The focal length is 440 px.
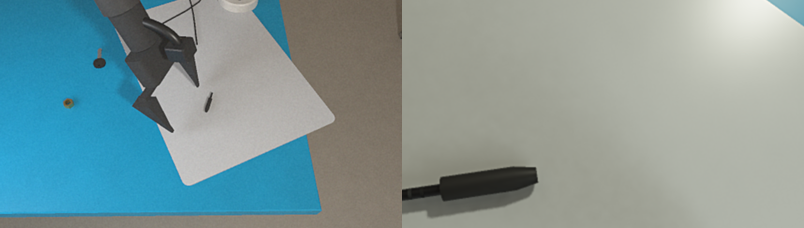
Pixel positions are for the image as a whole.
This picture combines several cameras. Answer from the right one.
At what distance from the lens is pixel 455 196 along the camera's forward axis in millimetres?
129

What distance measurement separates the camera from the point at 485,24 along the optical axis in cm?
15.8

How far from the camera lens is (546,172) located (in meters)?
0.141

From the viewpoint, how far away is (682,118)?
0.499ft

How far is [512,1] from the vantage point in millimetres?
162

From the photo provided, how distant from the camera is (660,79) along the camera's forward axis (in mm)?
157

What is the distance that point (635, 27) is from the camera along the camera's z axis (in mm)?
163
